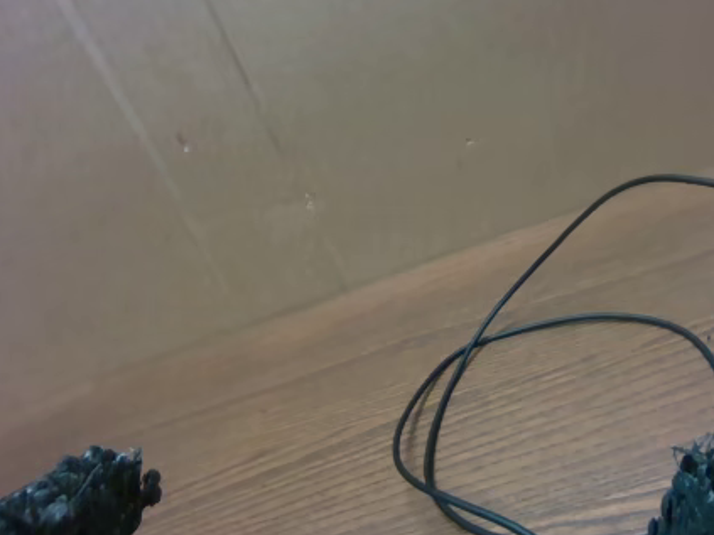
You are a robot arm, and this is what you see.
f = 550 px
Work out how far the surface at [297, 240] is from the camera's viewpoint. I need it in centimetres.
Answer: Approximately 65.2 cm.
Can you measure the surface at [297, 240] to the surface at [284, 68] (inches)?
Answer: Approximately 7.5 in.
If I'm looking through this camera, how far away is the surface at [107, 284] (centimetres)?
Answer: Approximately 71.3 cm.
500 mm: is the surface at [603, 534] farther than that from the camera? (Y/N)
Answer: N.
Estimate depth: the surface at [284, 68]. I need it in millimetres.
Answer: Approximately 574 mm.
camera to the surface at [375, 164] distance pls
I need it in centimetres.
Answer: Approximately 60.2 cm.
